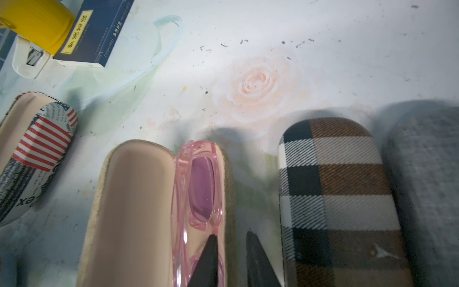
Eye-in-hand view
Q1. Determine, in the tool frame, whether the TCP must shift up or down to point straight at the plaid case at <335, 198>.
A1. up

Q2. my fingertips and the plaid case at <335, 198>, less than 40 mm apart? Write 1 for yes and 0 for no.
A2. 0

